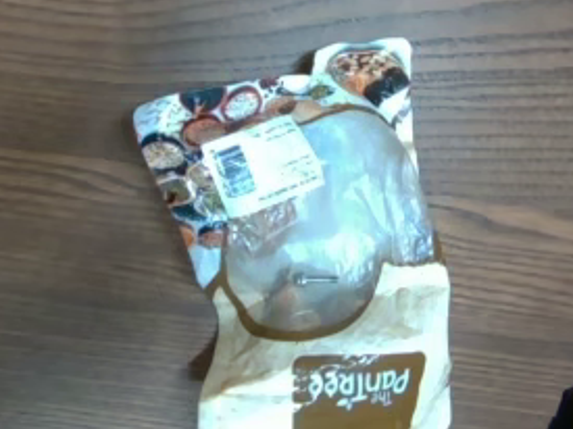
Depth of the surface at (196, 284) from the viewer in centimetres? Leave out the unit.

36.8

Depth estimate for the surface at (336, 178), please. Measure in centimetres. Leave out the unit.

33.1

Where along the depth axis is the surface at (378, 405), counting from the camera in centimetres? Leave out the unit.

34.3

